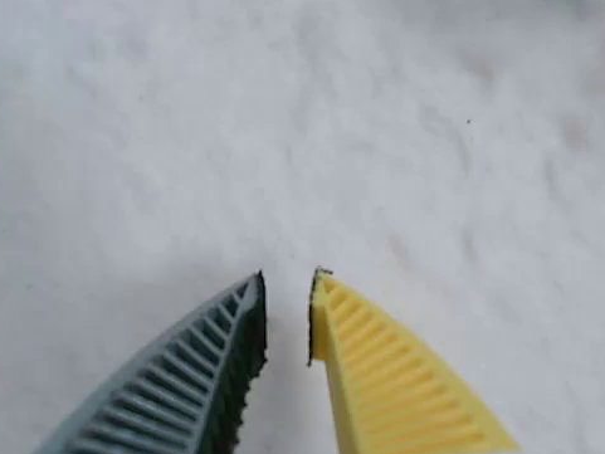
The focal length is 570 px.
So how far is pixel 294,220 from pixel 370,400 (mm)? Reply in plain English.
Roughly 56 millimetres.

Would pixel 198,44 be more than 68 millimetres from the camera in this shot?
Yes.

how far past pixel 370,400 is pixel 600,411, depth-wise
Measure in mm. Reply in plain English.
30 millimetres behind.

